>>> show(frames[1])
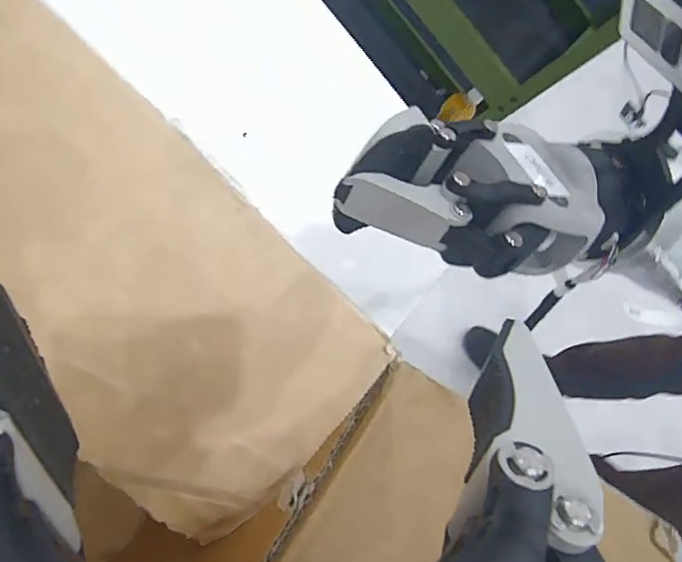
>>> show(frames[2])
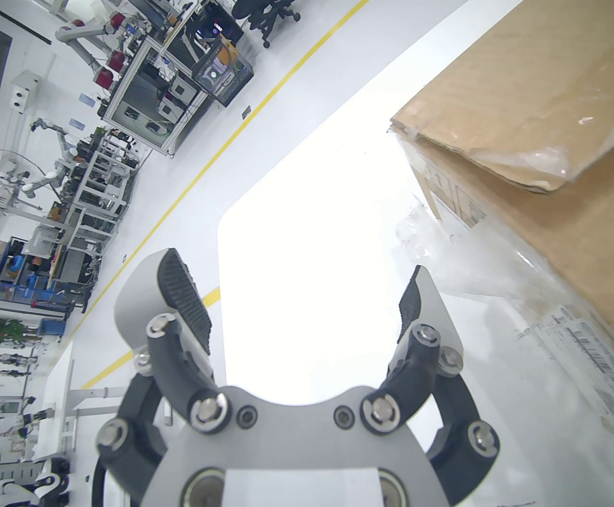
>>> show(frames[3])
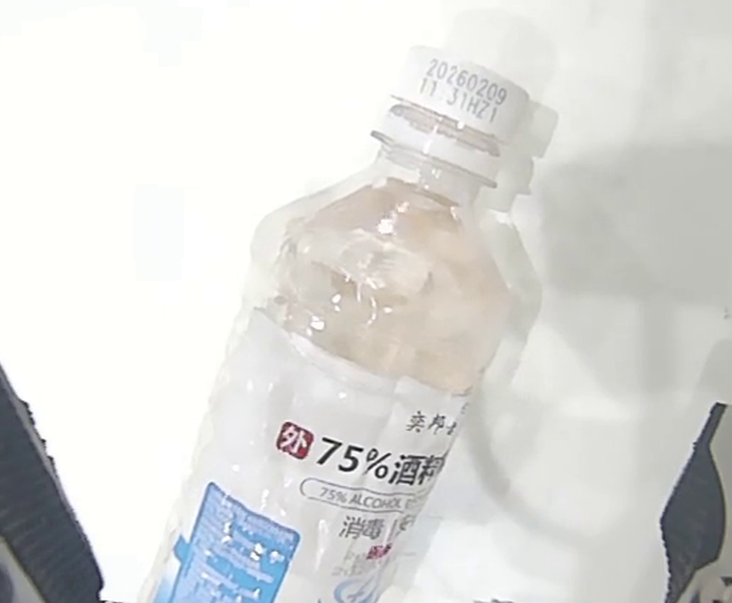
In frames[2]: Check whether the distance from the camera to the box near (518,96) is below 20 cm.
Yep.

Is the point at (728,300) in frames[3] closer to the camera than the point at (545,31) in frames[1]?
Yep.

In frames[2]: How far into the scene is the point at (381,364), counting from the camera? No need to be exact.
26 cm.

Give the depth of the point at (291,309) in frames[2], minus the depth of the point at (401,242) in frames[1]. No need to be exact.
-7 cm.

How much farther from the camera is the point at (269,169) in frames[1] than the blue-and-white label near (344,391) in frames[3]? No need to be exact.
24 cm.

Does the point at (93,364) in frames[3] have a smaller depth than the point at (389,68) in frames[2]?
Yep.

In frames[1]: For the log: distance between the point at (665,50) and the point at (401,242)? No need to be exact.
27 cm.

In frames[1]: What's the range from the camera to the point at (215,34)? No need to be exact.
39 cm.

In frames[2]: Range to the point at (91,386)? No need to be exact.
259 cm.

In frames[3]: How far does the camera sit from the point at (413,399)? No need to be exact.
15 cm.

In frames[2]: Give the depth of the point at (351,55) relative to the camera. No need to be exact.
142 cm.

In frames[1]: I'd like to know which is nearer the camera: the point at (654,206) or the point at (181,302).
The point at (181,302).

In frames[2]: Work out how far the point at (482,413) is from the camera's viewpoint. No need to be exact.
20 cm.

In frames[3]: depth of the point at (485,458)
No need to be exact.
21 cm.

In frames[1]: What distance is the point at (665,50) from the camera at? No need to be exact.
19 cm.

